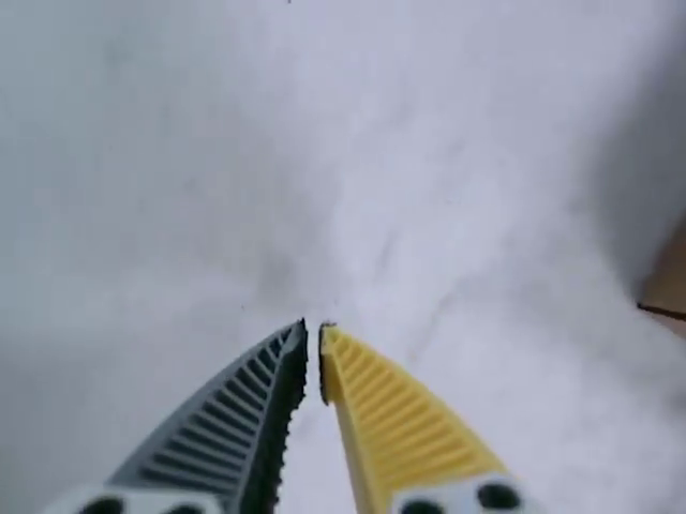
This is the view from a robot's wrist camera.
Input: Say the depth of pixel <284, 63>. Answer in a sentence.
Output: By my estimate, pixel <284, 63> is 14.4cm from the camera.
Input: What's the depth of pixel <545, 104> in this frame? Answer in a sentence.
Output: Pixel <545, 104> lies at roughly 15.4cm from the camera.
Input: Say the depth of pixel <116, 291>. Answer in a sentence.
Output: The z-distance from the camera to pixel <116, 291> is 14.6cm.
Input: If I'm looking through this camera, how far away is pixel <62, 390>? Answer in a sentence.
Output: Along the camera's viewing axis, pixel <62, 390> is 14.5cm out.
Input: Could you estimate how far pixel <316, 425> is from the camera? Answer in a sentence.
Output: The estimated depth of pixel <316, 425> from the camera is 15.6cm.
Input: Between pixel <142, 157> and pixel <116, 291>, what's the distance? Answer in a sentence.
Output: Between pixel <142, 157> and pixel <116, 291>, the distance is 4.1cm.
